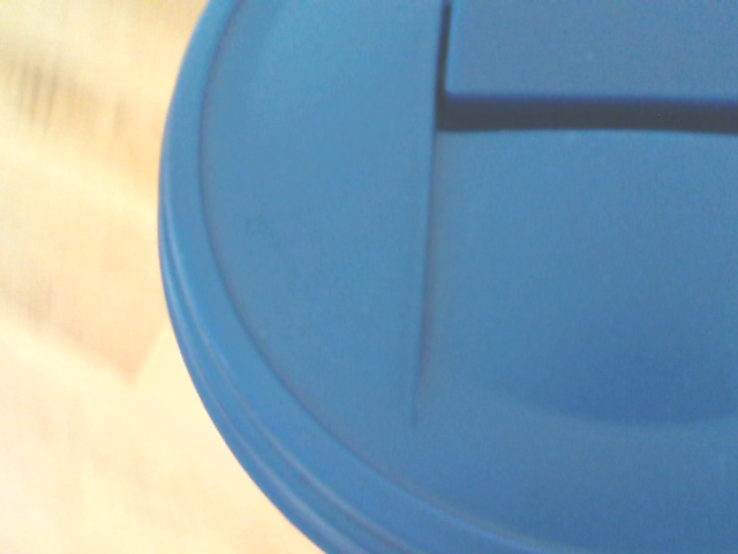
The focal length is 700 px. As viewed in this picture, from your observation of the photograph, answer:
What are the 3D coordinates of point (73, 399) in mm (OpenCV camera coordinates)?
(-175, 76, 414)

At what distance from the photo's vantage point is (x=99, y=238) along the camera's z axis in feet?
1.46

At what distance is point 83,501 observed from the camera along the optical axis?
0.40 meters

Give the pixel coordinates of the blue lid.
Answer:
(484, 289)

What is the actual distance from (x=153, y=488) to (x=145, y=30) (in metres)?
0.30

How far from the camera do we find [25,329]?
0.43 metres

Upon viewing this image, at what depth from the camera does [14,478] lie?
406 millimetres

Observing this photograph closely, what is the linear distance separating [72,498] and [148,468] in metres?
0.05

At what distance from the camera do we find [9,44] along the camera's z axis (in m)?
0.48

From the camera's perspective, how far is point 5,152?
460mm

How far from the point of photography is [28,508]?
0.40 meters

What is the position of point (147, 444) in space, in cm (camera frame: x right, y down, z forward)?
(-12.8, 10.0, 40.3)

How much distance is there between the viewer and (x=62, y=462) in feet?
1.33
